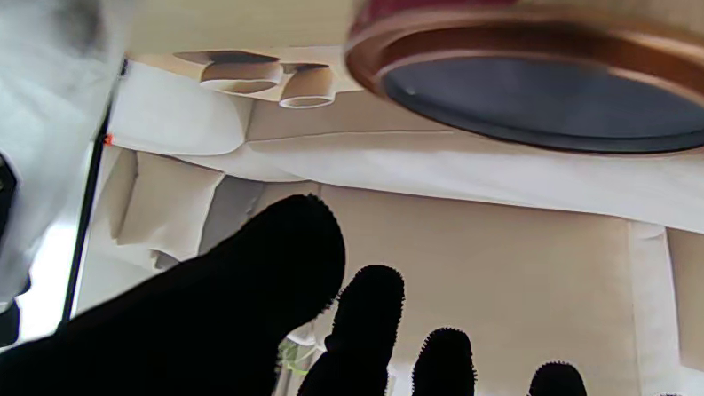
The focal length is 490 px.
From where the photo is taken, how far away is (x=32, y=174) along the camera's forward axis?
0.682ft

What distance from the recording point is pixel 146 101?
862 mm

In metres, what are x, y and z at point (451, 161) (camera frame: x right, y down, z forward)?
(0.112, -0.040, 0.546)

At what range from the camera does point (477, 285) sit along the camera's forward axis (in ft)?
1.721

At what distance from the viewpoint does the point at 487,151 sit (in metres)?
0.524

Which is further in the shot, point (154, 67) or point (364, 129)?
point (154, 67)

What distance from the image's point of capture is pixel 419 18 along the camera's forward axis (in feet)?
0.294

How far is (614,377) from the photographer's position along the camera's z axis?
1.414 feet

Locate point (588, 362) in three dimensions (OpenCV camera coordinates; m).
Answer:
(0.225, 0.157, 0.442)

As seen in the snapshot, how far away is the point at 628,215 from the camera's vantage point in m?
0.451

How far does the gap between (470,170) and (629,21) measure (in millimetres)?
469

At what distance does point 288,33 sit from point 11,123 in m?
0.449

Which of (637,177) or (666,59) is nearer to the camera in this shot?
(666,59)

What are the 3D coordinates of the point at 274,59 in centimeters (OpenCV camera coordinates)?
(-11.0, -19.8, 72.4)

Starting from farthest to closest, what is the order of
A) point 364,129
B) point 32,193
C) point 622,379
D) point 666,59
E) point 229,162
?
point 229,162
point 364,129
point 622,379
point 32,193
point 666,59

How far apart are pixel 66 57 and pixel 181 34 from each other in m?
0.561

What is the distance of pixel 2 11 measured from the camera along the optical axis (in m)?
0.188

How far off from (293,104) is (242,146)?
11.4 centimetres

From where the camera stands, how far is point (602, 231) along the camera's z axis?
466 mm

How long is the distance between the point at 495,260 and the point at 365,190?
0.217 m

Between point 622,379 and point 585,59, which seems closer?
point 585,59

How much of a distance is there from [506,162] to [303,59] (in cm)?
33.7

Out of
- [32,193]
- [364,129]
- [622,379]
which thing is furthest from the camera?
[364,129]
